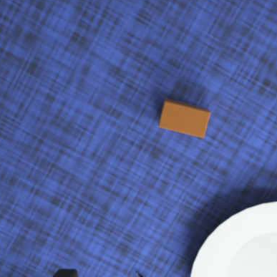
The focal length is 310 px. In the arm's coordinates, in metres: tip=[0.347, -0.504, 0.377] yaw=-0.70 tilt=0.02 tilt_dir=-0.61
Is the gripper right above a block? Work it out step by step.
Block: pixel (184, 117)
Spot straight below the gripper: (177, 112)
Offset right in the picture ≈ 0.007 m
Offset up in the picture ≈ -0.006 m
Picture right, in the arm's axes = (cos(yaw), sin(yaw)) = (cos(-0.70), sin(-0.70)) = (0.765, -0.644)
Picture up, in the arm's axes = (-sin(yaw), cos(yaw)) = (0.644, 0.765)
Move = offset right × picture right + offset up × picture up = 0.007 × (0.765, -0.644) + (-0.006) × (0.644, 0.765) = (0.001, -0.009) m
Target = tip + move = (0.347, -0.504) + (0.001, -0.009) = (0.348, -0.513) m
Length of the move = √(0.001² + (-0.009)²) = 0.009 m
Lined up (within 0.02 m)? 0.009 < 0.02, so yes
